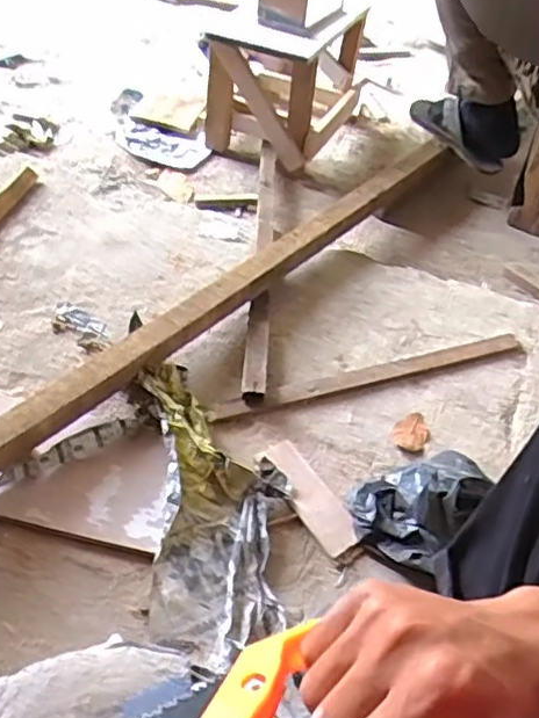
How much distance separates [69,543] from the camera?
81.4 centimetres

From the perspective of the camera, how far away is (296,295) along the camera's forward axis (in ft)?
3.81

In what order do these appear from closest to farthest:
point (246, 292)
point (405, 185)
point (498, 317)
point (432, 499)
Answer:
point (432, 499), point (246, 292), point (498, 317), point (405, 185)

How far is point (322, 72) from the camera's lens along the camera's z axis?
1.56m

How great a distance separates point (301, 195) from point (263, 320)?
1.443 feet

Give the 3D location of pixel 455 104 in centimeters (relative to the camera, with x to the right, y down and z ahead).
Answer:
(38.1, -52.1, 142.7)

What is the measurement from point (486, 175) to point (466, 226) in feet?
0.41

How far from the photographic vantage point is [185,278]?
1.18 m

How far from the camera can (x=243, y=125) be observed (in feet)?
4.77

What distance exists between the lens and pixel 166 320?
3.233ft

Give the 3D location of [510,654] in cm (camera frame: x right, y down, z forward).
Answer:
(9.9, 12.2, 28.6)

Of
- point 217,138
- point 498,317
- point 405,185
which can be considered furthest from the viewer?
point 217,138

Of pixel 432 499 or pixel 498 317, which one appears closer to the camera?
pixel 432 499

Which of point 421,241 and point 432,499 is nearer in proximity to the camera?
point 432,499

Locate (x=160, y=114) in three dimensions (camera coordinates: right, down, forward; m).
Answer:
(-0.240, -0.540, 1.526)

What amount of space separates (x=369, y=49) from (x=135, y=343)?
1.33 meters

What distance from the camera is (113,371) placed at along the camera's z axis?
0.90m

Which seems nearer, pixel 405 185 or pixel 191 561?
pixel 191 561

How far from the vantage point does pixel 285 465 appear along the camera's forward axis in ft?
2.99

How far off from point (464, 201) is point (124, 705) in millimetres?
1182

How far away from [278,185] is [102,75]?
604 mm

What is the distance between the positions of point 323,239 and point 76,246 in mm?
434

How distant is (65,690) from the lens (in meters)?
0.64
